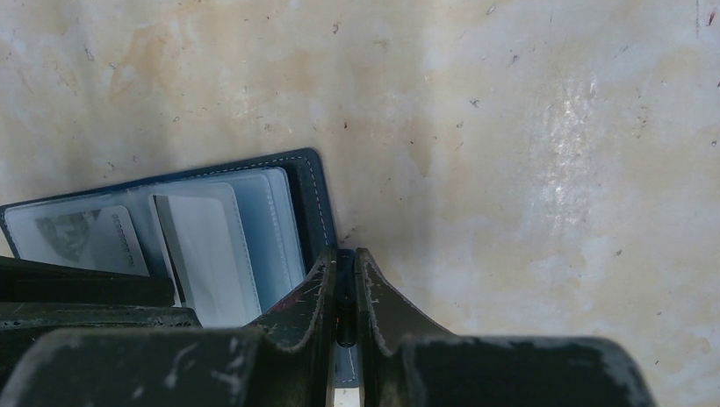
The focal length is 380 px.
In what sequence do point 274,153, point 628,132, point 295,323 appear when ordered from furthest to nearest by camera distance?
point 274,153, point 628,132, point 295,323

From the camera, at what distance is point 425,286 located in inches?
5.88

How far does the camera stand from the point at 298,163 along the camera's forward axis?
14.7 centimetres

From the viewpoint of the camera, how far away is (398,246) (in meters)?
0.148

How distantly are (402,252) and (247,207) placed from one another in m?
0.063

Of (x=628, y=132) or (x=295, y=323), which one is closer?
(x=295, y=323)

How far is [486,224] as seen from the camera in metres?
0.138

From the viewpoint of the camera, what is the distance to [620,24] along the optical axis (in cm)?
11.4

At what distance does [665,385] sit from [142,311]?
0.190m

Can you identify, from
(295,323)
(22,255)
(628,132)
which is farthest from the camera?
(22,255)

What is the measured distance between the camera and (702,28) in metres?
0.110

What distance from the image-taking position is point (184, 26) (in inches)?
5.74

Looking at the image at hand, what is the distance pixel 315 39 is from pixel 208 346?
0.126 m

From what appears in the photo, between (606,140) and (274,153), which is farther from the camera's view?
(274,153)

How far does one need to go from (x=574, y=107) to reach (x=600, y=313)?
0.075m

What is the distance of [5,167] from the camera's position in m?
0.184

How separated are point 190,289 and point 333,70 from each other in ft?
0.364

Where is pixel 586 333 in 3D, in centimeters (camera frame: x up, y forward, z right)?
(-4.8, 14.0, 8.4)

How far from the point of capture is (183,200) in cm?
15.4

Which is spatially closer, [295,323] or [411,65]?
[295,323]

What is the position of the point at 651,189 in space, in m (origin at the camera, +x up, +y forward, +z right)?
(0.005, 0.123, 0.095)

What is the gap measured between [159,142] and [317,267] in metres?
0.095

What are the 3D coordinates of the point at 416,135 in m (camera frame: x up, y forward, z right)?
(0.024, 0.136, 0.020)
